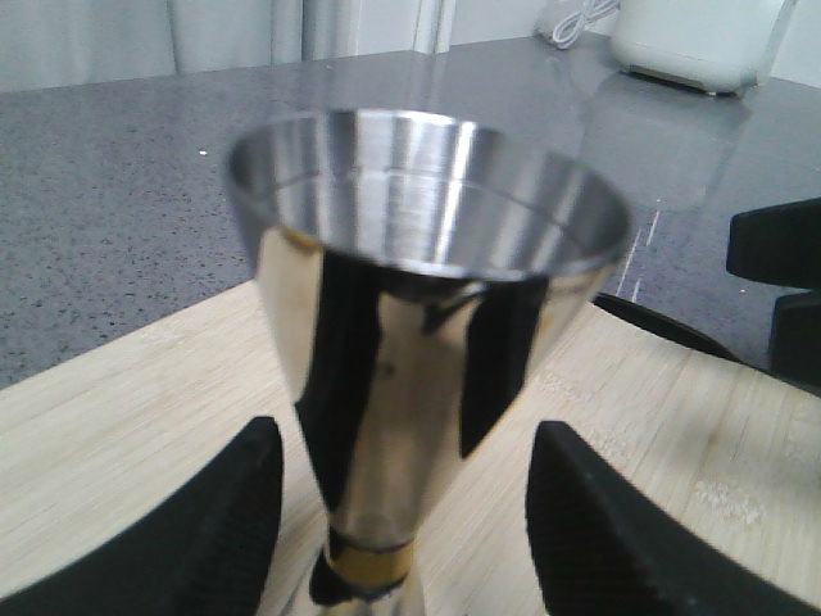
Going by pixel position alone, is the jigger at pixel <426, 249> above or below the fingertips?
Above

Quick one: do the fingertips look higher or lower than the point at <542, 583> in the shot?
Higher

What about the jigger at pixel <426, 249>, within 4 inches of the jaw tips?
Yes

